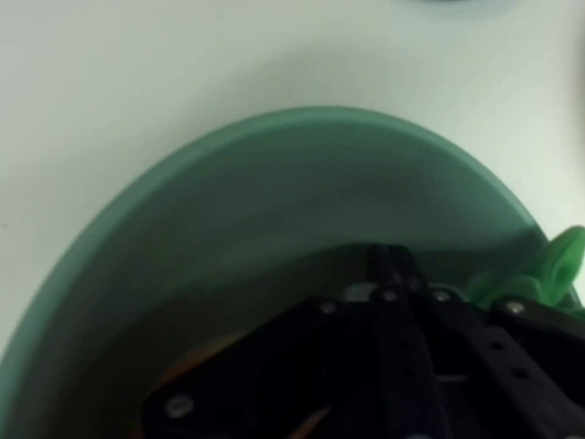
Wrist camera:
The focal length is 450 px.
1. From the camera, how far is point [8, 217] in cm? Roughly is fine.
19 cm.
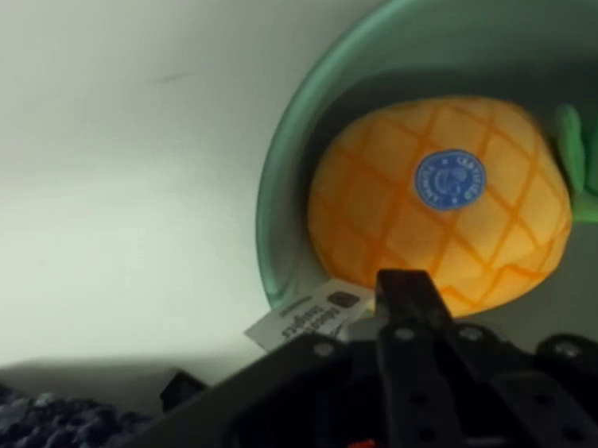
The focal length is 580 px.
2. From the camera, how far is point [486, 132] in cm? Roughly is fine.
19 cm.
